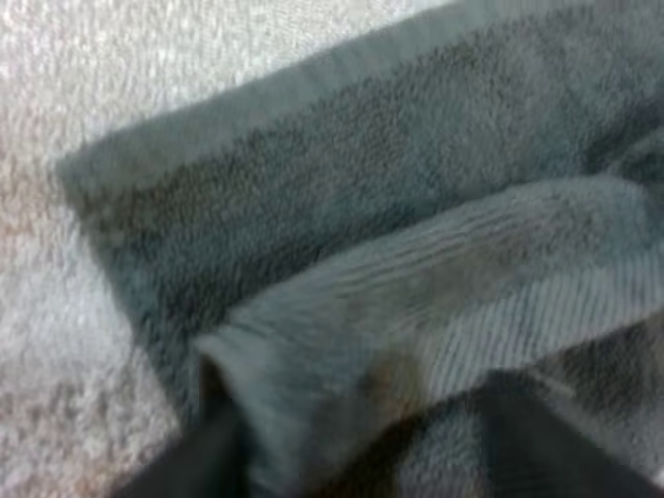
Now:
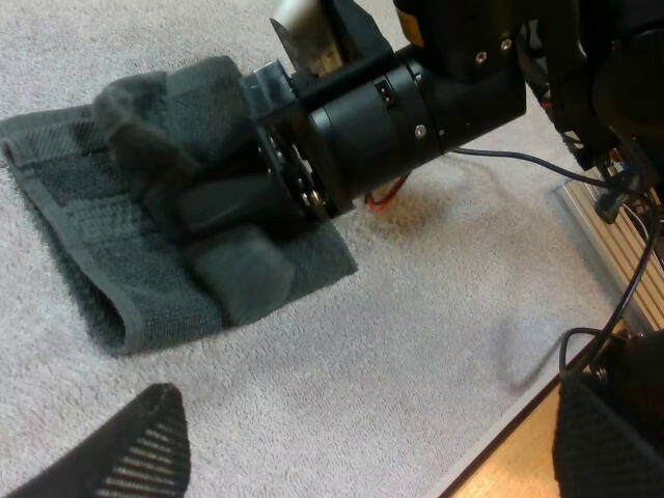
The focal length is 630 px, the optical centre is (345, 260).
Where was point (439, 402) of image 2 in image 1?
out of view
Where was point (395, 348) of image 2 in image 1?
out of view
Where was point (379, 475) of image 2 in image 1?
out of view
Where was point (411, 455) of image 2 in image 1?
out of view
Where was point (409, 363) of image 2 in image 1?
out of view
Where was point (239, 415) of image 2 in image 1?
out of view
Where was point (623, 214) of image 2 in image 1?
out of view
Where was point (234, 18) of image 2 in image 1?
out of view
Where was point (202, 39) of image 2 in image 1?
out of view
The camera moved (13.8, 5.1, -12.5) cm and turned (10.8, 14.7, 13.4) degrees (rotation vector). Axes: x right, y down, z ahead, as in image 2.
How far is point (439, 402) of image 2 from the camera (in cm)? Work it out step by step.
In image 1: out of view, so can't triangulate
Estimated depth ≈ 40.2 cm
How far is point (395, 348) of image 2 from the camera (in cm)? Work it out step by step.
In image 1: out of view, so can't triangulate
Estimated depth ≈ 40.0 cm
